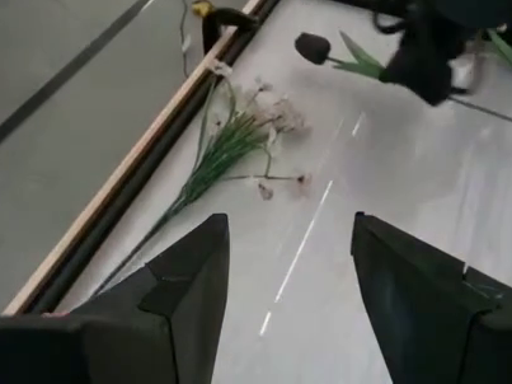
Prompt: To center the dark-budded flower near (313, 47) on the gripper's axis, what sideways and vertical motion is required?
Response: Right: 5.9 cm, then up: 1.0 cm.

